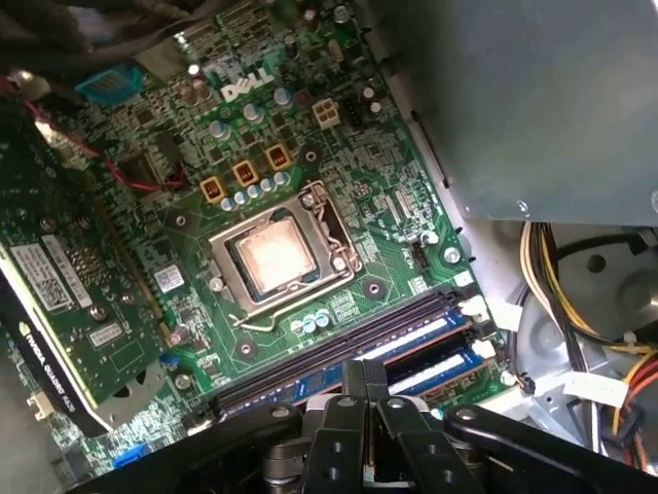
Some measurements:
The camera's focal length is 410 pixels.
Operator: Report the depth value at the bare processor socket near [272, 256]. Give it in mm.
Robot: It's about 205 mm away.
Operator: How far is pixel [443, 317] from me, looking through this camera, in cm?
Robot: It's about 19.7 cm away.
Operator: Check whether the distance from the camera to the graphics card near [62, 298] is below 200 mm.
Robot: yes
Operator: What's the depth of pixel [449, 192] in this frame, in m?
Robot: Roughly 0.215 m.
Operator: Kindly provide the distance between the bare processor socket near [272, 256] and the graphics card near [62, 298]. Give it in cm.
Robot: My estimate is 9.1 cm.
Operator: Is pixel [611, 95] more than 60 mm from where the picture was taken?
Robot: yes
